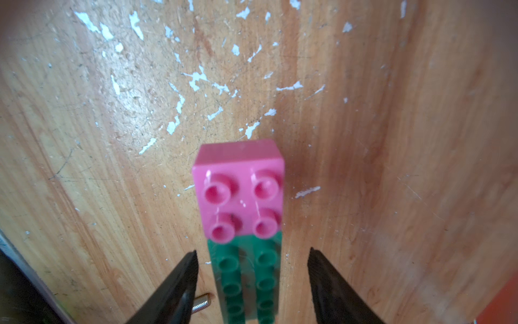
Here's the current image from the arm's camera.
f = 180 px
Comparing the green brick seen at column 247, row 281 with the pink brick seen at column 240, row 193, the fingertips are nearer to the green brick.
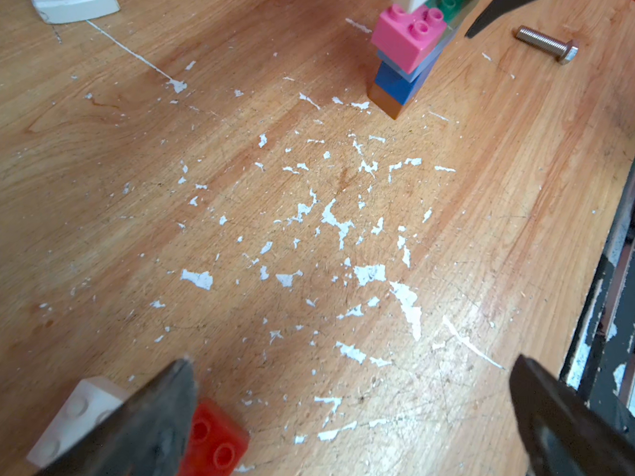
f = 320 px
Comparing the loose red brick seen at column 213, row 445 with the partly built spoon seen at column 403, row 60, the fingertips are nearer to the loose red brick.
